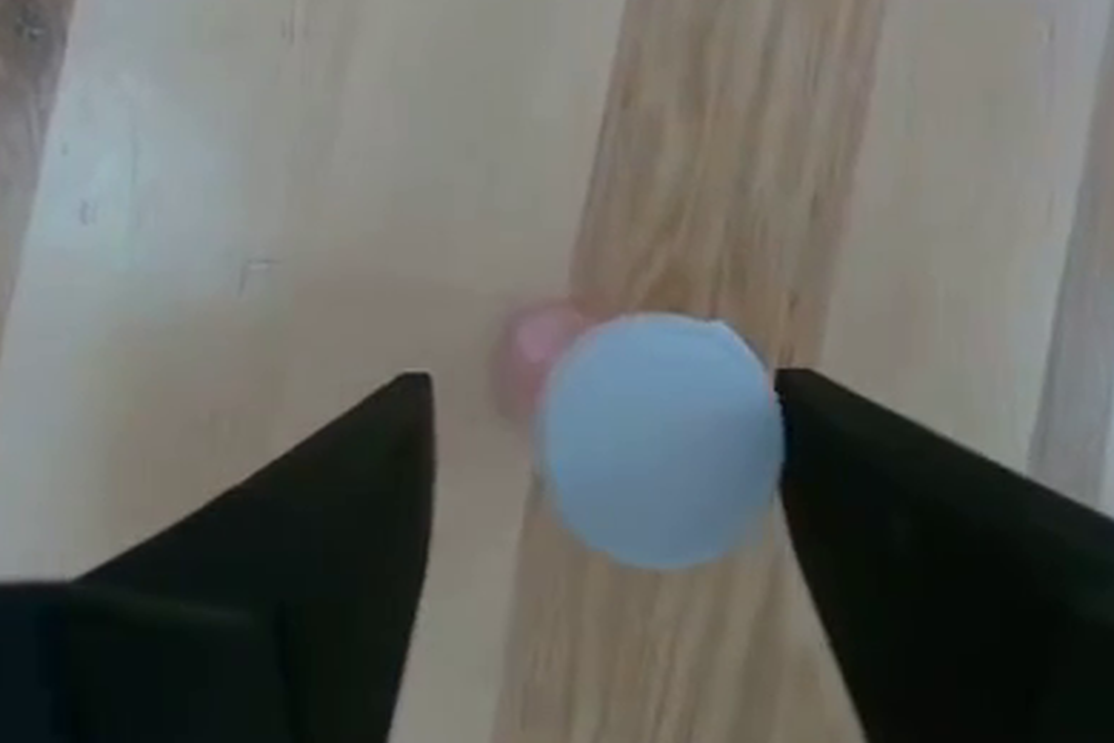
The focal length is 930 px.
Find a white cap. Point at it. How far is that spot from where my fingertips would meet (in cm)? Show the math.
Where the fingertips would meet: at (615, 416), depth ≈ 11.0 cm
White cap: at (664, 438), depth ≈ 10.6 cm
Ahead = object depth - fingertip depth = 10.6 - 11.0 = -0.4 cm
Right of the fingertips ≈ 0.5 cm
Down from the fingertips ≈ 0.2 cm
Straight-line distance = sqrt(ahead^2 + right^2 + down^2) = sqrt((-0.4)^2 + 0.5^2 + 0.2^2) = 0.7 cm
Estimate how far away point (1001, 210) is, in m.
0.176
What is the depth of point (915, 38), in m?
0.174
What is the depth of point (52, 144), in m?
0.153
